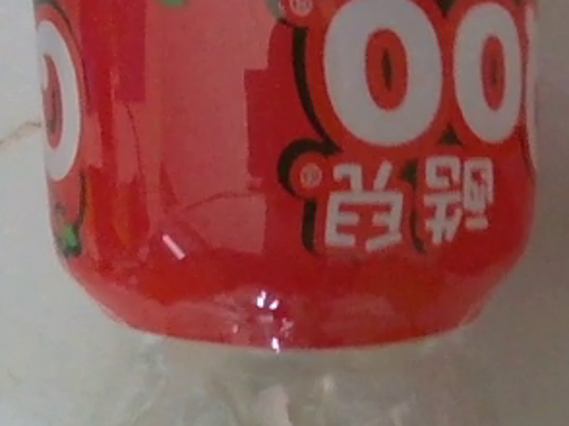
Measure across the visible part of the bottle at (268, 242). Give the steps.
Real size ≈ 5.5 cm
Endpoints: (57, 242), (525, 242)
Apparent size = 525 − 57 = 468 px
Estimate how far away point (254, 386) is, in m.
0.134
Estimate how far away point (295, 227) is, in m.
0.074
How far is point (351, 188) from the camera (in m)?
0.073
